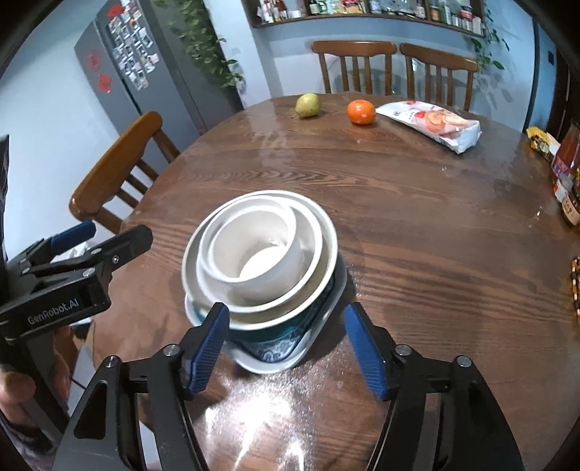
The white plate at pixel [276, 367] has a depth from the camera of 18 cm.
Of the two, pixel [293, 374] and pixel [296, 123], the farther is pixel [296, 123].
Seen from the camera, pixel [293, 251] lies at a depth of 17 cm.
